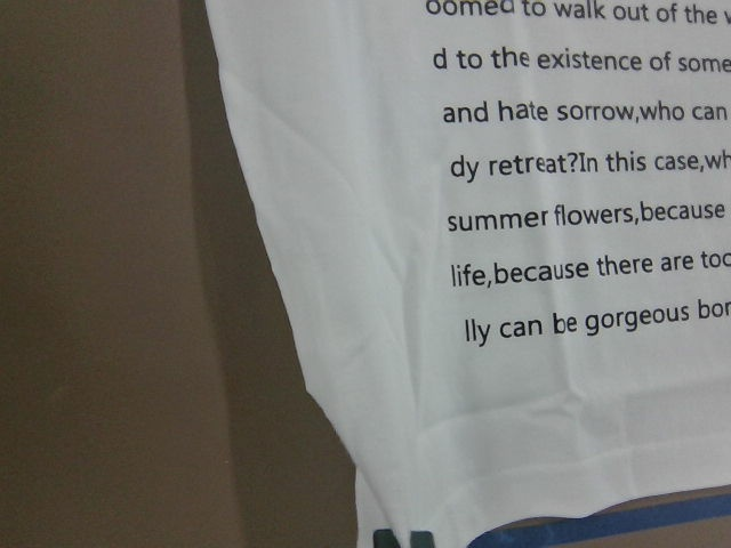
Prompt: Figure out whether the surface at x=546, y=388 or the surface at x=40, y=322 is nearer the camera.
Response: the surface at x=40, y=322

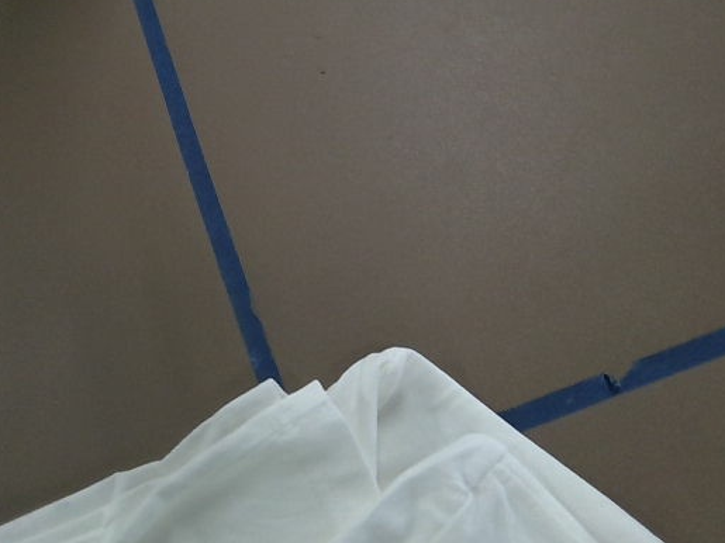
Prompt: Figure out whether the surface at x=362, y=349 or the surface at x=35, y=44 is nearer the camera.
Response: the surface at x=362, y=349

